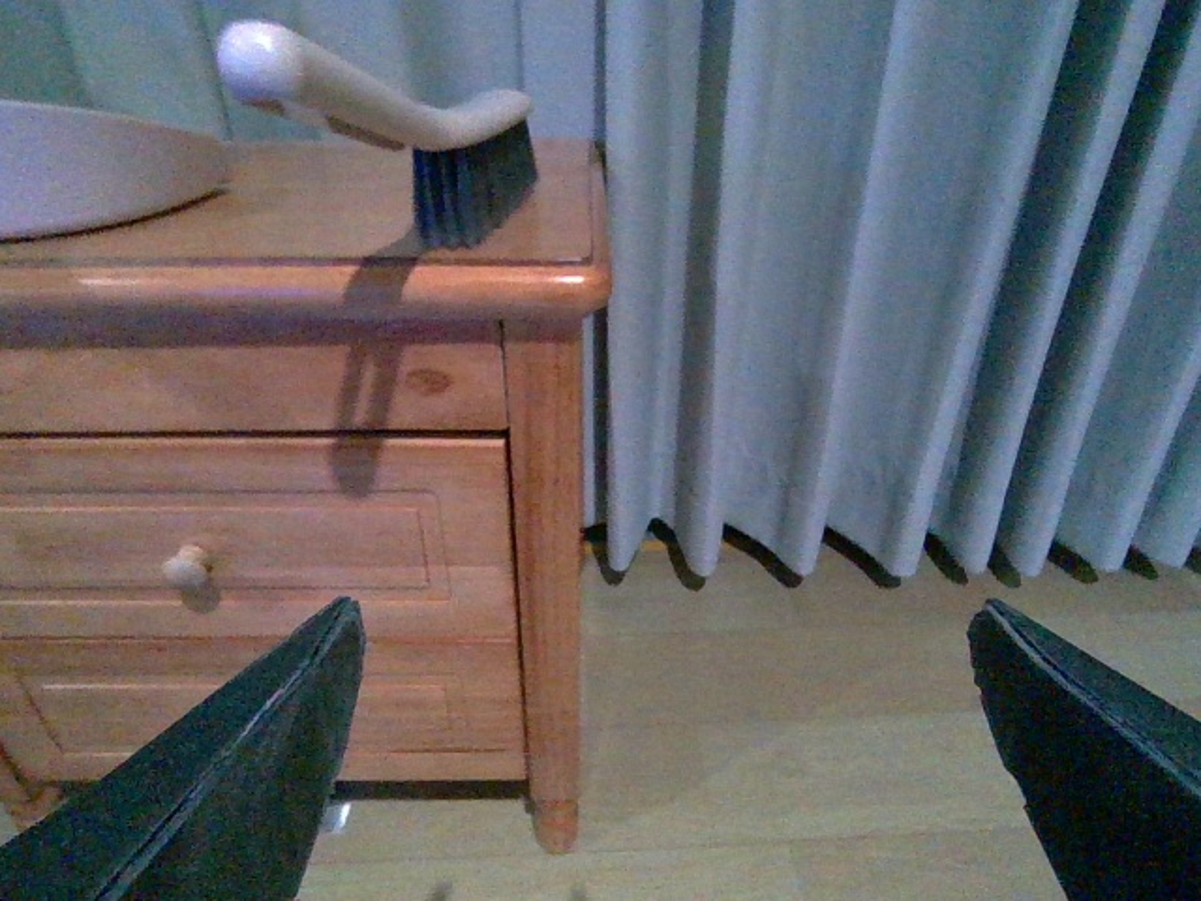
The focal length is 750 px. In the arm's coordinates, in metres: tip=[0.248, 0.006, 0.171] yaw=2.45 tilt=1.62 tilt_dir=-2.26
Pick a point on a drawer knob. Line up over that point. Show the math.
Drawer knob: pixel (186, 564)
Spot straight below the gripper: below the picture
Error right in the picture ≈ -0.256 m
Error up in the picture ≈ 0.276 m
Picture right, in the arm's axes = (cos(yaw), sin(yaw)) = (cos(2.45), sin(2.45)) = (-0.770, 0.638)
Picture up, in the arm's axes = (-sin(yaw), cos(yaw)) = (-0.638, -0.770)
Move = error right * picture right + error up * picture up = -0.256 * (-0.770, 0.638) + 0.276 * (-0.638, -0.770) = (0.021, -0.376) m
Goal = tip + move = (0.248, 0.006) + (0.021, -0.376) = (0.269, -0.370) m
Length of the move = sqrt(0.021^2 + (-0.376)^2) = 0.377 m
Lined up before moving (within 0.02 m)? 0.377 >= 0.02, so no
